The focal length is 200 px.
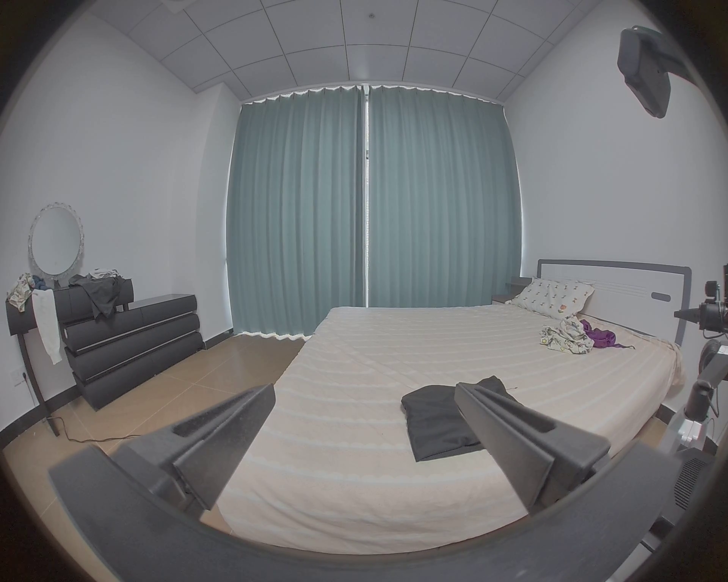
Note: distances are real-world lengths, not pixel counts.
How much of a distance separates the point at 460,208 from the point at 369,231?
3.221 ft

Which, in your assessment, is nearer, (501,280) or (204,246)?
(204,246)

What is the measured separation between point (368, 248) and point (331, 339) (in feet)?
3.86

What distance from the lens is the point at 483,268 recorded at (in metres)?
1.91

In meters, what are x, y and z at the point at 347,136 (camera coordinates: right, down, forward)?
(-0.166, -1.624, 1.727)

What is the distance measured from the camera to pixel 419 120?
5.593ft

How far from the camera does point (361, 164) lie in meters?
1.76

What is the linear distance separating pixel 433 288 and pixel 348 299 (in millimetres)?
867

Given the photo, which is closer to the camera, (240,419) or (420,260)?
(240,419)

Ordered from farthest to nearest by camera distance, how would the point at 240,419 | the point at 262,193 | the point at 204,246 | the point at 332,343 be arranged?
the point at 262,193 → the point at 204,246 → the point at 332,343 → the point at 240,419

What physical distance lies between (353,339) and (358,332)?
96mm

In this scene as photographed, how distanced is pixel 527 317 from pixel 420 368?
3.753 feet

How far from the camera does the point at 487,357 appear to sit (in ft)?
2.26

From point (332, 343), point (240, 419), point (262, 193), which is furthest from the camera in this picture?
point (262, 193)

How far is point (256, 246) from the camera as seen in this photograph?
1905 millimetres

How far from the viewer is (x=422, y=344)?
2.825 feet

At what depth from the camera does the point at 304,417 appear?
409 millimetres

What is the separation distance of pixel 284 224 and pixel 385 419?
196.6 cm

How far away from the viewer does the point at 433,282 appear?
1936 mm

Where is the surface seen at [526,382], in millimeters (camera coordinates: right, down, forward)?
(529, 296, 485)

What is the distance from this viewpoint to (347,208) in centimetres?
184.8

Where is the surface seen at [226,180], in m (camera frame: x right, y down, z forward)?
(-1.525, -1.241, 1.737)
